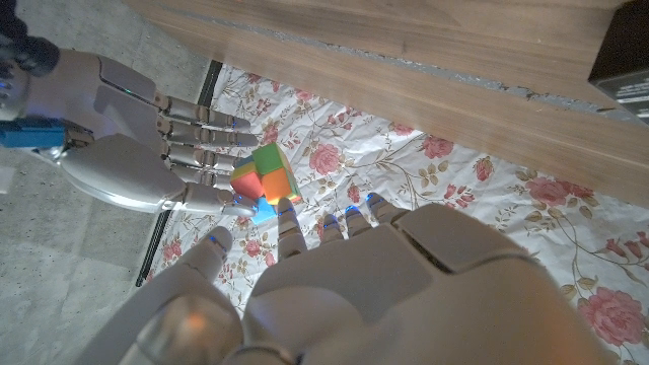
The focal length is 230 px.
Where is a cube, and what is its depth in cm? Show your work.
Pixel: (278, 181)
Edge pixels: (265, 191), (294, 181)
Size in pixels = √((294 − 265)² + (191 − 181)²) = 31 px
Real size ≈ 2.8 cm
Depth = focal length × real size ÷ size in pixels = 230 × 2.8 ÷ 31 = 20.8 cm
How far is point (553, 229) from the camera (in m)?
0.41
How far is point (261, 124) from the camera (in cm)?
69.7
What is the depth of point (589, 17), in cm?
14.5
